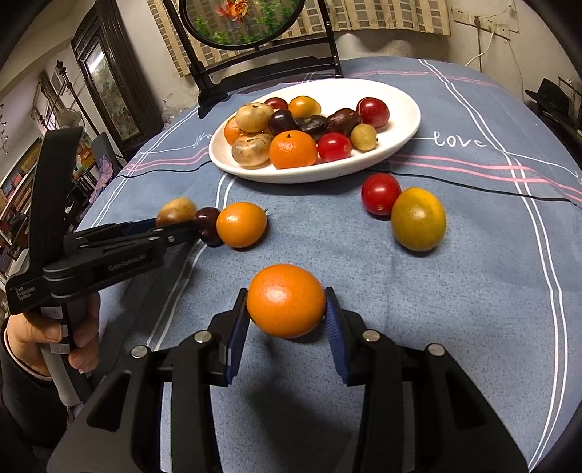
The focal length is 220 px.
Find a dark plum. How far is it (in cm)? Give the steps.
Location: (207, 223)
Endpoints: (205, 207), (209, 246)
Span in the image = √((209 - 205)² + (246 - 207)²) = 39 px
Real span ≈ 3.3 cm
Depth = focal length · real span / span in the image = 220 · 3.3 / 39 = 18.6 cm
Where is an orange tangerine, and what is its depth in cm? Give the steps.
Location: (286, 300)
Endpoints: (247, 295), (325, 307)
Span in the image = √((325 - 247)² + (307 - 295)²) = 79 px
Real span ≈ 3.8 cm
Depth = focal length · real span / span in the image = 220 · 3.8 / 79 = 10.6 cm
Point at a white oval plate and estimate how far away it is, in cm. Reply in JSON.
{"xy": [309, 176], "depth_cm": 17.0}
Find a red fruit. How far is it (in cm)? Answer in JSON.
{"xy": [380, 194], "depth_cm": 14.3}
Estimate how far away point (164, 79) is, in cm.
106.7
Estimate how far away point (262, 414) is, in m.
0.096
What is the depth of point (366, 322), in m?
0.116
